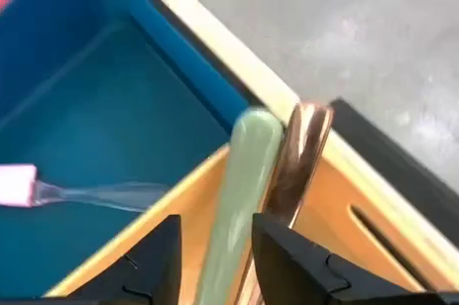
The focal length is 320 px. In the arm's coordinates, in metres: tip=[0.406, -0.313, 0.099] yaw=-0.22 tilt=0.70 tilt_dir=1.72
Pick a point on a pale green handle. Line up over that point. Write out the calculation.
Pale green handle: at (235, 178)
Spot straight below the gripper: (234, 237)
Error right in the picture ~ 0.002 m
Error up in the picture ~ 0.022 m
Picture right, in the arm's axes = (cos(yaw), sin(yaw)) = (cos(-0.22), sin(-0.22)) = (0.976, -0.218)
Picture up, in the arm's axes = (-sin(yaw), cos(yaw)) = (0.218, 0.976)
Move = error right * picture right + error up * picture up = 0.002 * (0.976, -0.218) + 0.022 * (0.218, 0.976) = (0.007, 0.021) m
New position = tip + move = (0.406, -0.313) + (0.007, 0.021) = (0.413, -0.292) m
Distance to move = sqrt(0.007**2 + 0.021**2) = 0.022 m
Lined up to begin with (within 0.02 m)? 0.022 >= 0.02, so no
